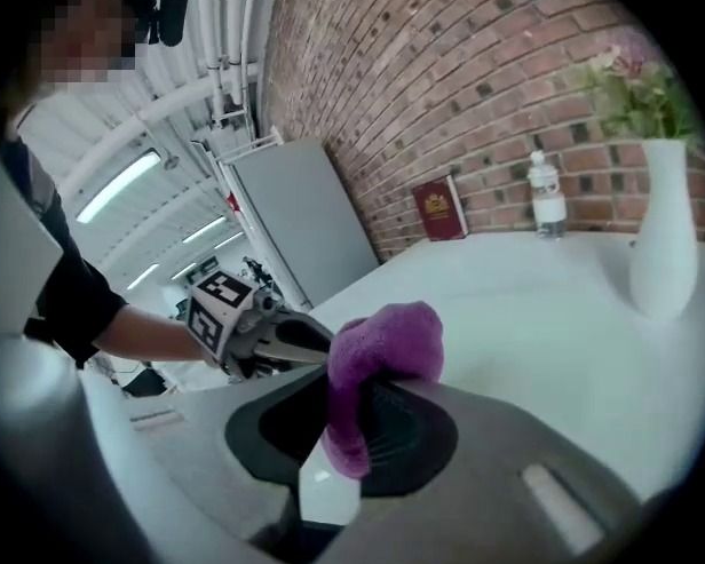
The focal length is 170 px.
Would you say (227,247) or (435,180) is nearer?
(435,180)

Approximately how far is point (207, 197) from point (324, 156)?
360.1cm

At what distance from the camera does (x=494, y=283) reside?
28.5 cm

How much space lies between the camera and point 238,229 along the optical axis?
3.80m

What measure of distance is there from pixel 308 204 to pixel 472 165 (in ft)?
2.44

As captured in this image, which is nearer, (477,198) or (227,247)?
(477,198)

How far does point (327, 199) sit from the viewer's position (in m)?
0.89

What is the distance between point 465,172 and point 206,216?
4.99 m

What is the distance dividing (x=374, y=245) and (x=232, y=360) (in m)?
1.07

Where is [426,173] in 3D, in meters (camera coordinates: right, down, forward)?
(0.278, -0.402, 0.555)

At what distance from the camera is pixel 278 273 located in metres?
0.84

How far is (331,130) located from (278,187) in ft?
1.48

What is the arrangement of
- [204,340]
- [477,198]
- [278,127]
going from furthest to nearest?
[278,127], [477,198], [204,340]

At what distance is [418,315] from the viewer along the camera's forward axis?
9.8cm

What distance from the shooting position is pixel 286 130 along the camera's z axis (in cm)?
114.5

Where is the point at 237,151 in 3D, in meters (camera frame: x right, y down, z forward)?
(-0.964, -1.111, 1.074)

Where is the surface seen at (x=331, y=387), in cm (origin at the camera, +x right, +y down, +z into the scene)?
(-1.1, 5.8, 8.7)

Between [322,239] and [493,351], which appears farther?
[322,239]

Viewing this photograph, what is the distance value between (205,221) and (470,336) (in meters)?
5.11

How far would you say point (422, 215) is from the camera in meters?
0.63

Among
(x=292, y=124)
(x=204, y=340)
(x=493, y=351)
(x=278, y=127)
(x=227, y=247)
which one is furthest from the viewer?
(x=227, y=247)

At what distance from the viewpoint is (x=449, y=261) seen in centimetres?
45.5

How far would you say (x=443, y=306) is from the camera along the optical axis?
0.31 m
